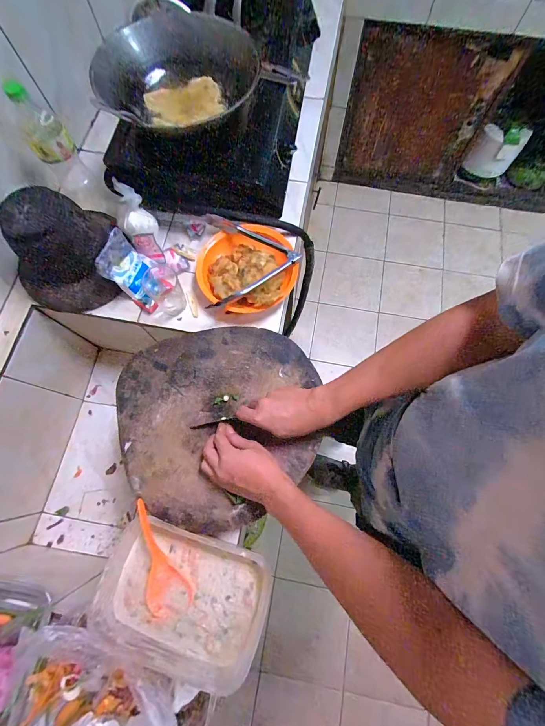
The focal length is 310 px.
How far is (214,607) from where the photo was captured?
1.599ft

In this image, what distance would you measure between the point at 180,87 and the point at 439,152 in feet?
4.57

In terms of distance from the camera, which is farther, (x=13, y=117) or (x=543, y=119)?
(x=543, y=119)

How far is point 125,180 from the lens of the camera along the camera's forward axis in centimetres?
65.5

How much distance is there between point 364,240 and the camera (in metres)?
1.60

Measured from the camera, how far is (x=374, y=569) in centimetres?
32.9

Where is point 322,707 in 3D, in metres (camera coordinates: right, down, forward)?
(0.170, 1.167, 1.055)

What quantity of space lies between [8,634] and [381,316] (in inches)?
60.18

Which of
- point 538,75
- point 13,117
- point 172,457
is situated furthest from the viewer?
point 538,75

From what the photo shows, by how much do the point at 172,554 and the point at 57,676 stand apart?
0.21 meters

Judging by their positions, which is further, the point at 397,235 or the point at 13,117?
the point at 397,235

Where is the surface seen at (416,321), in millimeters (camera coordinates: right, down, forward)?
(688, -199, 1493)

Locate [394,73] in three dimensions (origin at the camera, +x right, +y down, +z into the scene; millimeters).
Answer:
(468, -1111, 1195)

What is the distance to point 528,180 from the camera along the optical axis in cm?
157.0

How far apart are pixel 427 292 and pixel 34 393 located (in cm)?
158.6

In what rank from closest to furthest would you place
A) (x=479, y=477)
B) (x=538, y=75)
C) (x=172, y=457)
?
(x=479, y=477)
(x=172, y=457)
(x=538, y=75)

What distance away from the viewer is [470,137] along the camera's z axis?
142.8cm

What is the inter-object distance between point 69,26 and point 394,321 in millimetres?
1433

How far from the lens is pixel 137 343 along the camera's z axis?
33.20 inches

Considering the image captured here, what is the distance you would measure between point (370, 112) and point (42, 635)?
186.3cm

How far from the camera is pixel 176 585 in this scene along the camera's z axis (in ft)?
1.63

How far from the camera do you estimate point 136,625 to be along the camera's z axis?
0.48 metres

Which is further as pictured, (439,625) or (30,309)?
(30,309)
